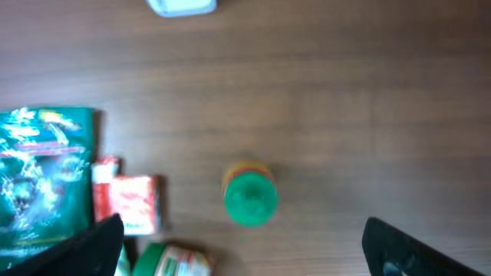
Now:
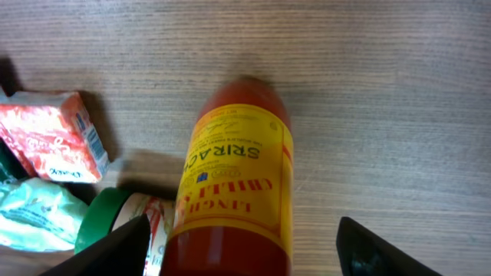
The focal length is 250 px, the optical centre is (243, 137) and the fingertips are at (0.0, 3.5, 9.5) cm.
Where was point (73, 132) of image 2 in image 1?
[151, 193]
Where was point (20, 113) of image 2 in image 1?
[124, 179]
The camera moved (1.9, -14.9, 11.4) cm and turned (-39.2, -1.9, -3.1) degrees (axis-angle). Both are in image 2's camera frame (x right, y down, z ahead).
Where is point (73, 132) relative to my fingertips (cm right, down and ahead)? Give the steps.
Match in image 1: (151, 193)
Lens distortion: small
Without the rotation = (151, 193) rotated by (39.2, 1.9, 3.1) degrees = (154, 7)
Disparity in y = 7 − 132 = -125 px
Pixels from centre = 7 − 137 = -130 px
Depth = (focal length × move down − pixels from centre × move ahead) / disparity = (250 × (-14.9) − (-130) × 11.4) / (-125) = (-3725 − (-1482)) / (-125) = -2243 / (-125) = 17.9 cm
Right of the camera = (x − centre x) × depth / focal length = (73 − 243) × 17.9 / 250 = -12.2 cm
Down from the camera = (y − centre y) × depth / focal length = (132 − 137) × 17.9 / 250 = -0.4 cm
Offset = (right, down, depth) − fingertips = (-12.2, -0.4, 17.9) − (0.0, 3.5, 9.5) = (-12.2, -3.9, 8.4) cm
Between the fingers? no
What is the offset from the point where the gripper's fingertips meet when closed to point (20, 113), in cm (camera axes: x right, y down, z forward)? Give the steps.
Match in image 1: (124, 179)
Lens distortion: small
Without the rotation = (124, 179) rotated by (39.2, 1.9, 3.1) degrees = (121, -12)
Disparity in y = -12 − 113 = -125 px
Pixels from centre = -12 − 137 = -149 px
Depth = (focal length × move down − pixels from centre × move ahead) / disparity = (250 × (-14.9) − (-149) × 11.4) / (-125) = (-3725 − (-1698.6)) / (-125) = -2026.4 / (-125) = 16.2 cm
Right of the camera ≈ -14.6 cm
Down from the camera ≈ -1.6 cm
Offset = (right, down, depth) − fingertips = (-14.6, -1.6, 16.2) − (0.0, 3.5, 9.5) = (-14.6, -5.1, 6.7) cm
Between the fingers? no
